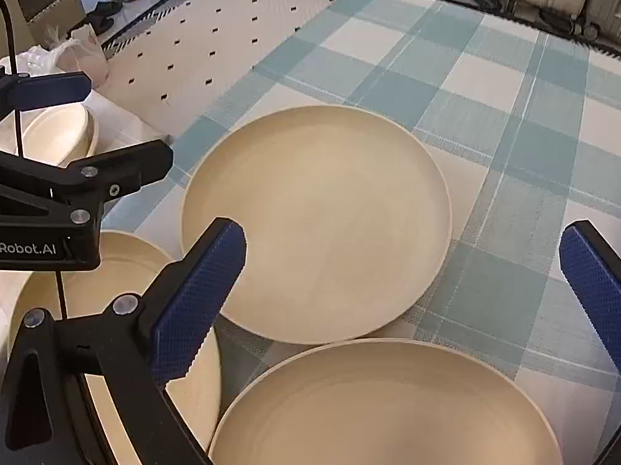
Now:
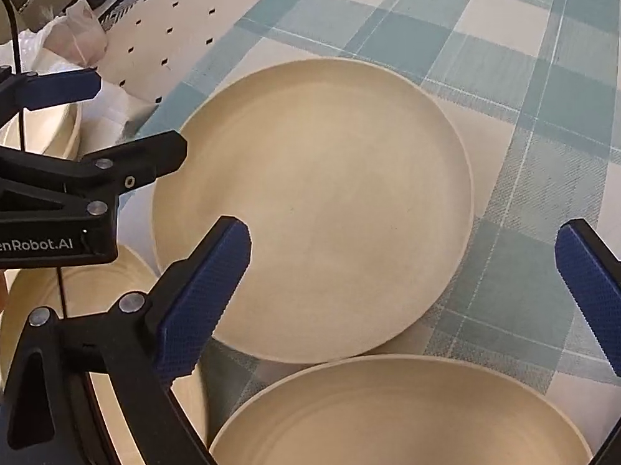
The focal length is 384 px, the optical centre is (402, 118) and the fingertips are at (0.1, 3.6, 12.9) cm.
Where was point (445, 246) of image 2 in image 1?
[426, 260]
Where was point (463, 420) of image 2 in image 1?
[443, 402]
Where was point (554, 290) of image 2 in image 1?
[520, 300]
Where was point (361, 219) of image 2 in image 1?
[358, 236]
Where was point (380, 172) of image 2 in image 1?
[374, 200]
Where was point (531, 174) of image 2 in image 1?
[501, 207]
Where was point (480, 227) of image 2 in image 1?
[456, 247]
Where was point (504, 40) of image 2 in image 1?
[483, 98]
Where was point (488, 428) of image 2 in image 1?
[464, 410]
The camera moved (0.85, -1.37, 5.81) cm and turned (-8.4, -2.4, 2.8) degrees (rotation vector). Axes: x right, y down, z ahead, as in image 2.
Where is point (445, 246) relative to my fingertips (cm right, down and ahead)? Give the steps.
Same point in image 1: (426, 260)
Lens distortion: small
Without the rotation = (426, 260) rotated by (8.4, 2.4, -2.8) degrees = (446, 198)
Shift in y = 198 − 246 = -48 px
Pixels from centre = 198 − 118 = 80 px
Depth = (focal length × move down − pixels from centre × move ahead) ÷ shift = (384 × (-1.37) − 80 × 5.81) ÷ (-48) = (-526.08 − 464.8) ÷ (-48) = -990.88 ÷ (-48) = 20.6 cm
Right of the camera ≈ 2.4 cm
Down from the camera ≈ 7.2 cm
From the fingertips = (right, down, depth) − fingertips = (2.4, 7.2, 20.6) − (0.1, 3.6, 12.9) = (2.3, 3.6, 7.7) cm
Would closing now pinch that exact spot? no
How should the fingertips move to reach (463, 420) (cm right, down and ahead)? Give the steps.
Same point in image 1: (443, 402)
Lens distortion: too large to triangulate
Depth ≈ 15.8 cm
Right of the camera ≈ 3.3 cm
Down from the camera ≈ 16.4 cm
From the fingertips = (right, down, depth) − fingertips = (3.3, 16.4, 15.8) − (0.1, 3.6, 12.9) = (3.2, 12.8, 2.9) cm
Would closing now pinch that exact spot? no
